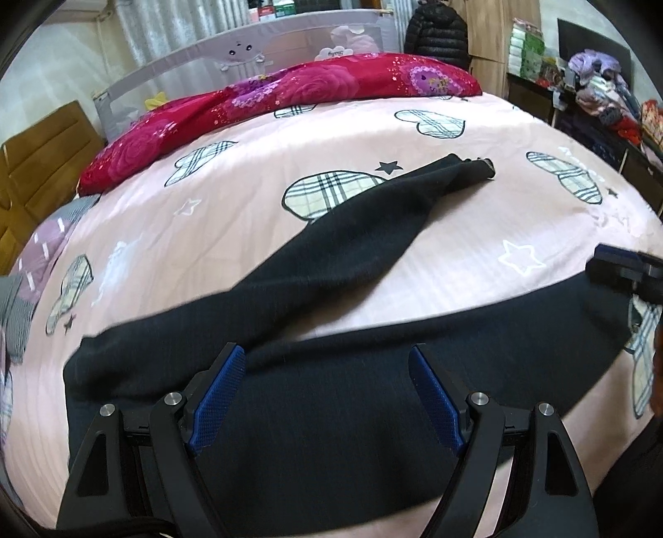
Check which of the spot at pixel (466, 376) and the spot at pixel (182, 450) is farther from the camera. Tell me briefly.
The spot at pixel (466, 376), it's more distant.
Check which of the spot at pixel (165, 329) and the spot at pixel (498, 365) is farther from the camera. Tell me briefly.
The spot at pixel (165, 329), it's more distant.
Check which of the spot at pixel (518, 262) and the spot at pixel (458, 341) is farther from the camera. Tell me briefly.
The spot at pixel (518, 262), it's more distant.
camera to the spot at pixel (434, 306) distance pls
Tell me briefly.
Depth: 21.1 cm.
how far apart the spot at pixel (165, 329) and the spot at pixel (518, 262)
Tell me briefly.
I get 35.5 cm.
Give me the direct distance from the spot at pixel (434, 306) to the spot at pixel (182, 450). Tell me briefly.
It's about 21.2 cm.
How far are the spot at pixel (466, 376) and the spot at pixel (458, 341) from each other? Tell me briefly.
It comes to 3.0 cm.
